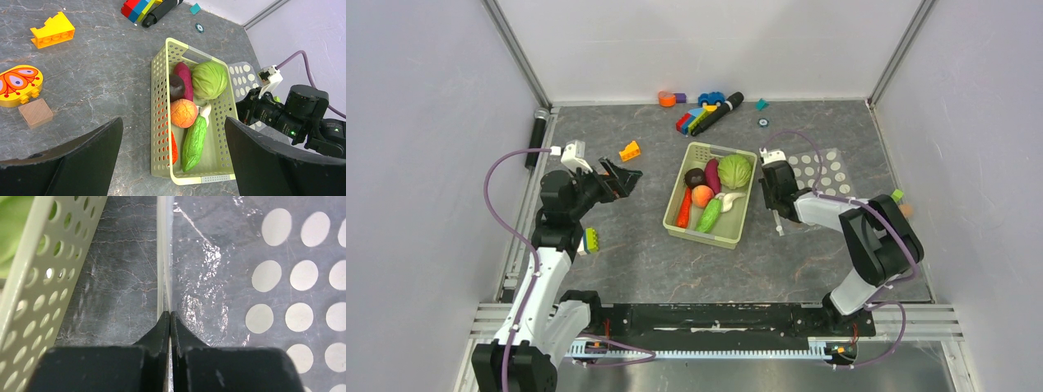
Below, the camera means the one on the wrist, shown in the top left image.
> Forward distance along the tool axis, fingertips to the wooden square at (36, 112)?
0.062 m
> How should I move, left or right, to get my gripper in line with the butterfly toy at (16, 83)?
left
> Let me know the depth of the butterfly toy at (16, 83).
0.241 m
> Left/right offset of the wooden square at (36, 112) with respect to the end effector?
left: 0.194 m
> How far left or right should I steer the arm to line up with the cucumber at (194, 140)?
right: 0.044 m
